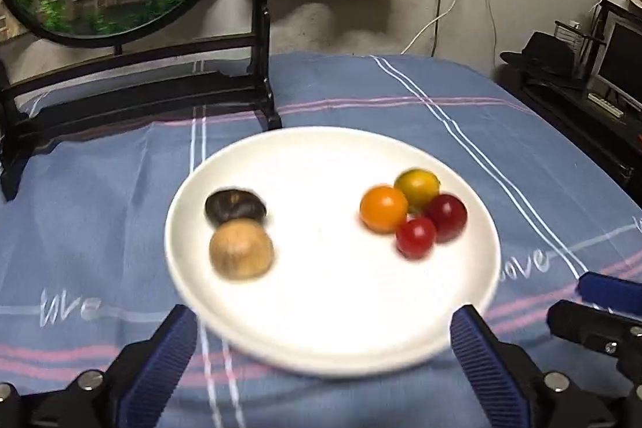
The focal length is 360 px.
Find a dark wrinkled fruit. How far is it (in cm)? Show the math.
Location: (227, 205)
Opposite edges: (204, 209), (263, 203)
Size in the image = √((263 − 204)² + (209 − 203)²) = 59 px
Physical size ≈ 4.7 cm
Distance from the camera = focal length × physical size / size in the image = 360 × 4.7 / 59 = 28.7 cm
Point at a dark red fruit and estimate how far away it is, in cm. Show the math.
Location: (445, 210)
Opposite edges: (437, 195), (457, 235)
Size in the image = √((457 − 437)² + (235 − 195)²) = 45 px
Physical size ≈ 3.6 cm
Distance from the camera = focal length × physical size / size in the image = 360 × 3.6 / 45 = 28.8 cm
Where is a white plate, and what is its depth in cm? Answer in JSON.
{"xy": [339, 304], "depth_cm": 23.9}
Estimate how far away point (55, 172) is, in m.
0.326
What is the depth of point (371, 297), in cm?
24.4
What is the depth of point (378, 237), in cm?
28.8
